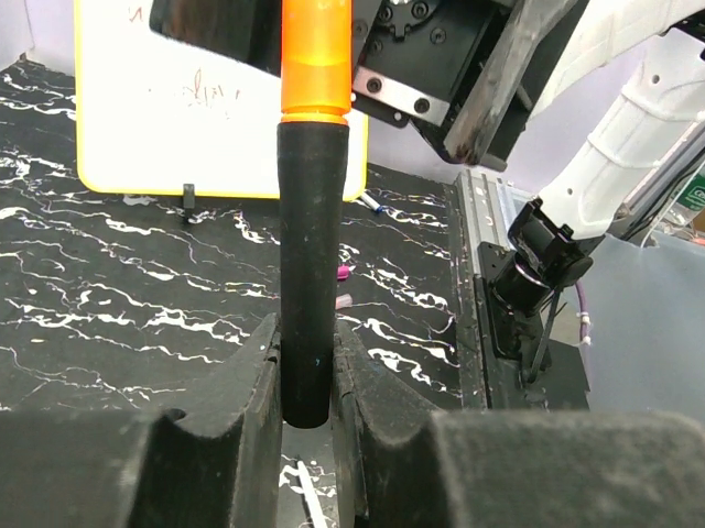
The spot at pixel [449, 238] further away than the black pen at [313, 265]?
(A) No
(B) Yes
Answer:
(B) Yes
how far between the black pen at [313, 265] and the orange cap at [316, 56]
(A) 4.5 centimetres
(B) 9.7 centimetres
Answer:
(A) 4.5 centimetres
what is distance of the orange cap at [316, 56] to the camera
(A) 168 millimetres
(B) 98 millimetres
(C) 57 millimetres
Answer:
(B) 98 millimetres
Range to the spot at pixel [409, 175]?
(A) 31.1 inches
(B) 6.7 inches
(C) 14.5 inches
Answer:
(A) 31.1 inches
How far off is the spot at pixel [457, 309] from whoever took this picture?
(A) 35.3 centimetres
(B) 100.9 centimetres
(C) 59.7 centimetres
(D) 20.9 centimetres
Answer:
(C) 59.7 centimetres
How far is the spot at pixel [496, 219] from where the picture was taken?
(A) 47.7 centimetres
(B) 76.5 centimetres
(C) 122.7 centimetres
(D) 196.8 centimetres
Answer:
(B) 76.5 centimetres
